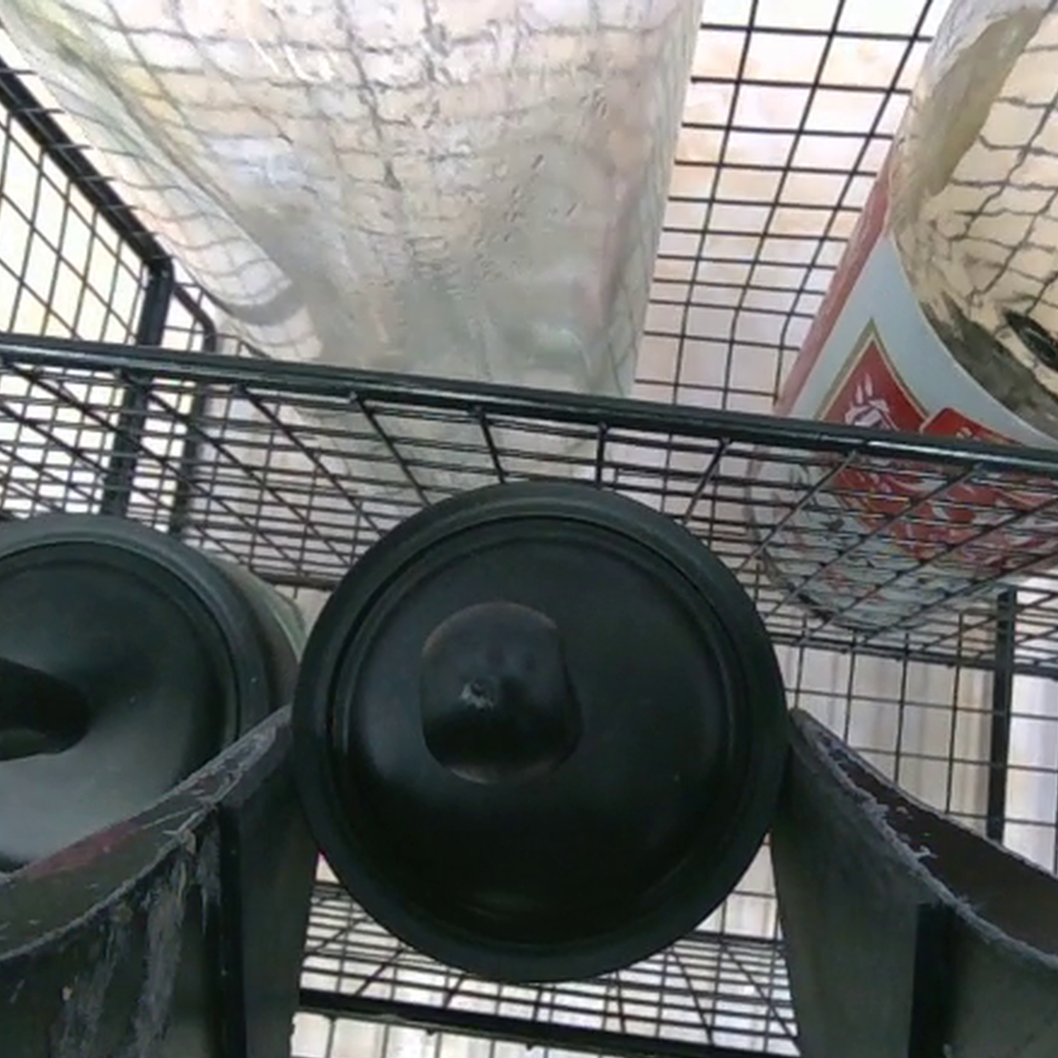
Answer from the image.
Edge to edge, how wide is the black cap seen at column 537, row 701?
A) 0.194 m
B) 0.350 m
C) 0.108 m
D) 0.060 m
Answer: D)
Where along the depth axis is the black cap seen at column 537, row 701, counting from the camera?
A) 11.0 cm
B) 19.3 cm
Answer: A)
